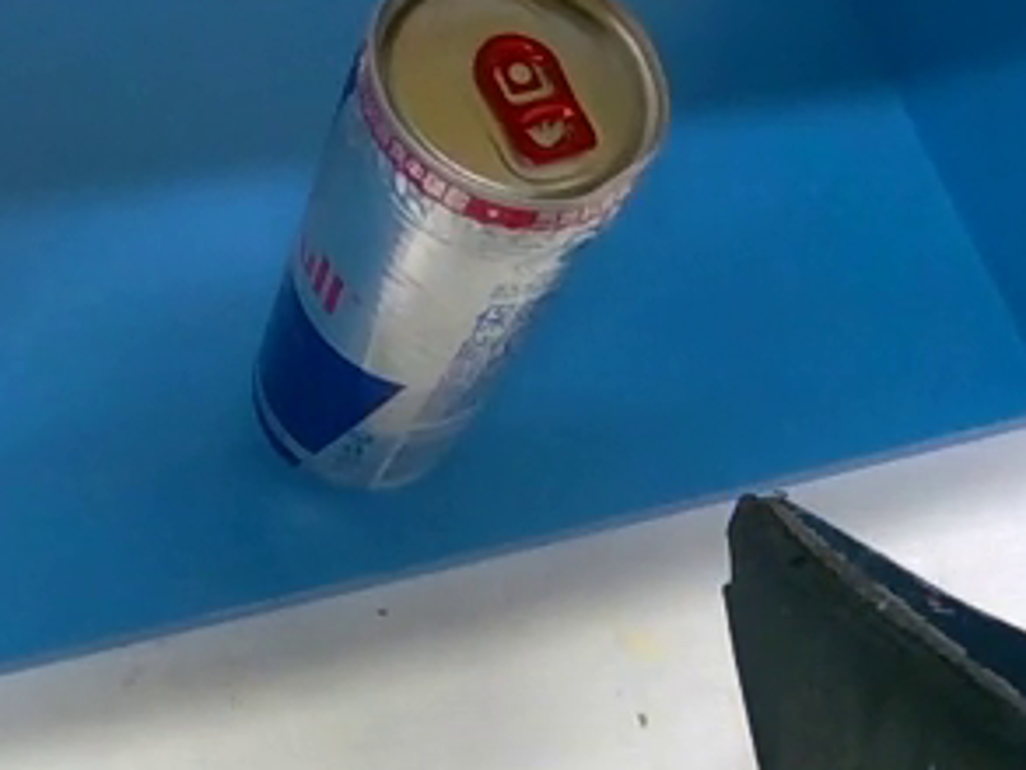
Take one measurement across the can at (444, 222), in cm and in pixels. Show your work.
Physical size ≈ 4.5 cm
Edges: (324, 162), (559, 279)
Size in the image = sqrt((559 - 324)^2 + (279 - 162)^2) = 263 px
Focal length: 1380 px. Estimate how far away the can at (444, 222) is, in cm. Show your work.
Depth = focal length * physical size / size in the image = 1380 * 4.5 / 263 = 23.6 cm
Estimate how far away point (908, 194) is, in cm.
41.4
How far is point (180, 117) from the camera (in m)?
0.37
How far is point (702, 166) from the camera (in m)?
0.40
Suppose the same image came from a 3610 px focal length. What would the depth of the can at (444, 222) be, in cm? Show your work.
Depth = focal length * physical size / size in the image = 3610 * 4.5 / 263 = 61.8 cm
